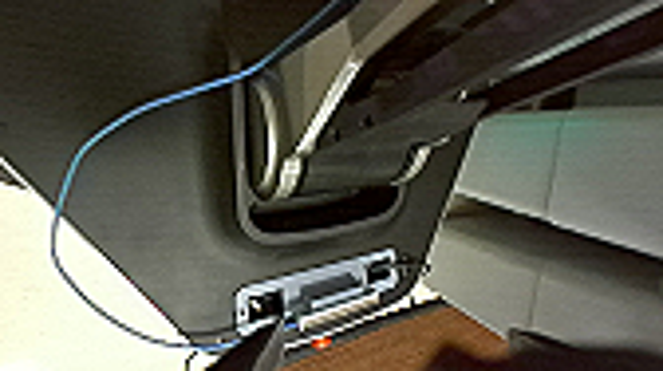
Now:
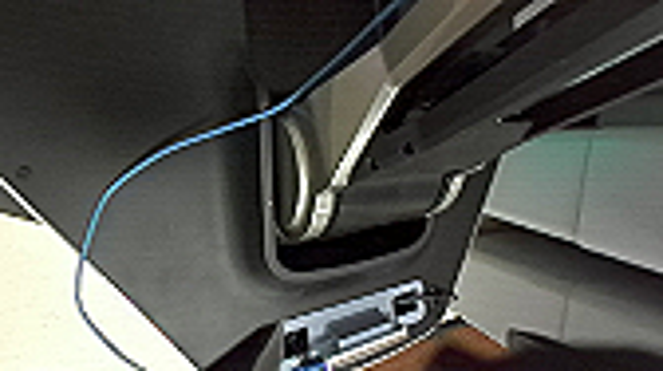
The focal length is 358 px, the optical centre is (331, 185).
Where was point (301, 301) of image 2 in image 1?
[277, 264]
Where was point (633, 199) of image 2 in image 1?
[599, 175]
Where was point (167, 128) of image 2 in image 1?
[142, 89]
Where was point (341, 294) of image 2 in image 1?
[314, 258]
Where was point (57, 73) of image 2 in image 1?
[30, 30]
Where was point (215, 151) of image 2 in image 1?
[188, 112]
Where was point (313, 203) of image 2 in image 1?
[282, 164]
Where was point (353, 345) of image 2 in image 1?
[325, 305]
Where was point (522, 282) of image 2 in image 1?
[497, 259]
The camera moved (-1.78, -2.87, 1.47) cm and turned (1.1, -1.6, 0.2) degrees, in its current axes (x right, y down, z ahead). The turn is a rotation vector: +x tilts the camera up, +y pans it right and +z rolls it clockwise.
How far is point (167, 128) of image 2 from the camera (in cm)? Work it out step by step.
In image 1: (142, 89)
Lens distortion: small
Without the rotation = (142, 89) rotated by (-1.1, 1.6, -0.2) degrees = (155, 98)
Disparity in y = 98 - 128 = -30 px
Pixels from centre = 98 - 185 = -87 px
Depth = (focal length · move down - pixels from centre · move ahead) / disparity = (358 · (-2.87) - (-87) · 1.47) / (-30) = (-1027.46 - (-127.89)) / (-30) = -899.57 / (-30) = 30.0 cm
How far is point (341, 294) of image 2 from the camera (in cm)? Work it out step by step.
In image 1: (314, 258)
Lens distortion: small
Without the rotation = (314, 258) rotated by (-1.1, 1.6, -0.2) degrees = (324, 265)
Disparity in y = 265 - 294 = -29 px
Pixels from centre = 265 - 185 = 80 px
Depth = (focal length · move down - pixels from centre · move ahead) / disparity = (358 · (-2.87) - 80 · 1.47) / (-29) = (-1027.46 - 117.6) / (-29) = -1145.06 / (-29) = 39.5 cm
